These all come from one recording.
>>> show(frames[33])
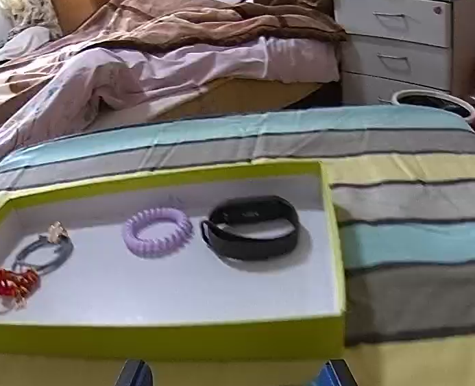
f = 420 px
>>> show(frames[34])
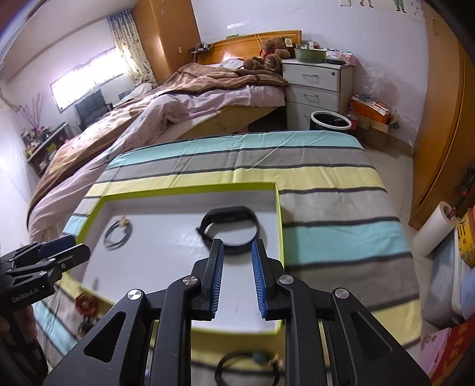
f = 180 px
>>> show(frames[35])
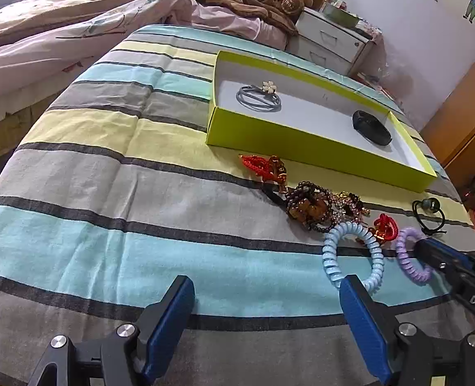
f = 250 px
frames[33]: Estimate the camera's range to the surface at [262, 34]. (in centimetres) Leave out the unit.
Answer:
120.1
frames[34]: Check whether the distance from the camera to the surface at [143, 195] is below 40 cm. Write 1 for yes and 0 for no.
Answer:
1
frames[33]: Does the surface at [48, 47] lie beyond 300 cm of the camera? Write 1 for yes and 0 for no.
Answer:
0
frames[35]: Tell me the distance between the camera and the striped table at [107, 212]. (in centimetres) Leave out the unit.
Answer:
13.7
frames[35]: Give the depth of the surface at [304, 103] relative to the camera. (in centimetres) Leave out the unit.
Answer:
30.1
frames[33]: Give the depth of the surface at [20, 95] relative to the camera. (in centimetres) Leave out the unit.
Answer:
100.0
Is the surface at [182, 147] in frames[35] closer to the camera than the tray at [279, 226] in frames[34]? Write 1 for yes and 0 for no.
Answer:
0
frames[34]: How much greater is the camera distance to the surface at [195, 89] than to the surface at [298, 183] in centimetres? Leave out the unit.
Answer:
62.5
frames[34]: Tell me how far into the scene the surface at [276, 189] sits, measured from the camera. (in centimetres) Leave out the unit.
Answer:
19.0
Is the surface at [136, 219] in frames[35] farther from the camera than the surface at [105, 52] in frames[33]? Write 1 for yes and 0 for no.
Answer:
0
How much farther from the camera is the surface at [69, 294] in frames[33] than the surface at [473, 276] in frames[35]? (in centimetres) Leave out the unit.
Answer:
15.4
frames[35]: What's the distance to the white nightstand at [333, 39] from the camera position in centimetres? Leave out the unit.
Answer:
109.1
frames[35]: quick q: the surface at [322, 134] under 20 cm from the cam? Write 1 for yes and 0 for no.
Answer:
0
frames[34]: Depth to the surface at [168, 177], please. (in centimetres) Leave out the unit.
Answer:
29.8
